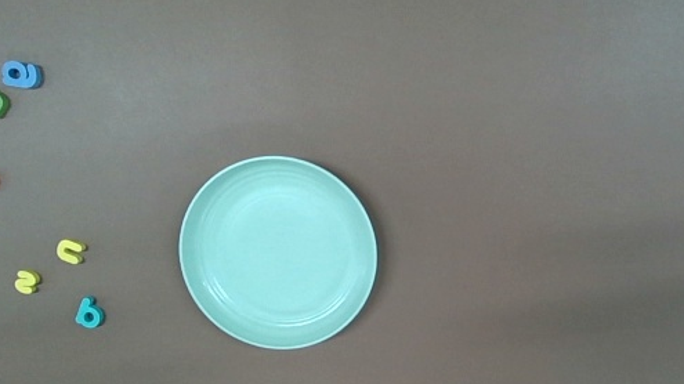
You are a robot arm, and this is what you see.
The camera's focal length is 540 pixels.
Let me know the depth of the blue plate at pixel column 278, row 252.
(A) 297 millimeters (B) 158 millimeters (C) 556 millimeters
C
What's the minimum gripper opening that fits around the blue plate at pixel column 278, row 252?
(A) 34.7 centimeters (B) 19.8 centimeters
B
